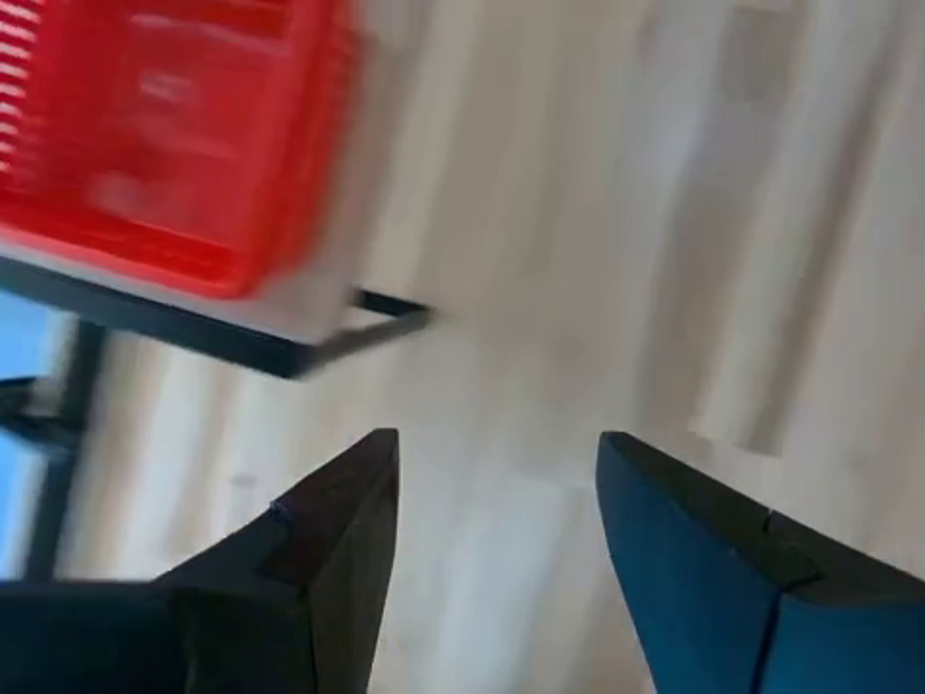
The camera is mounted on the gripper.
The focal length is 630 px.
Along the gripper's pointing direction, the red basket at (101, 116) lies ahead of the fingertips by 6 inches.
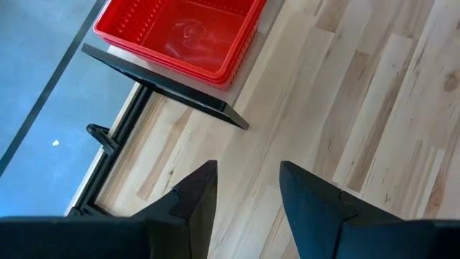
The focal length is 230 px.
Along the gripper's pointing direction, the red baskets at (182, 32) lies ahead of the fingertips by 9 inches.
